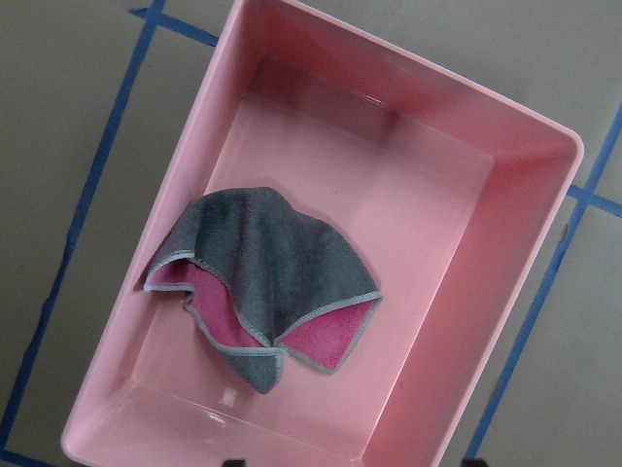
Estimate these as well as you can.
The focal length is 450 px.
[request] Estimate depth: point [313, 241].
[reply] 0.37 meters
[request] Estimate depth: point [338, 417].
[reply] 0.41 meters
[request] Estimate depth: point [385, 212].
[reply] 0.39 meters
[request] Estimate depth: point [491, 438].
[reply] 0.42 meters
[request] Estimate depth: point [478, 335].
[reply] 0.32 meters
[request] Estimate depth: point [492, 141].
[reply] 0.36 meters
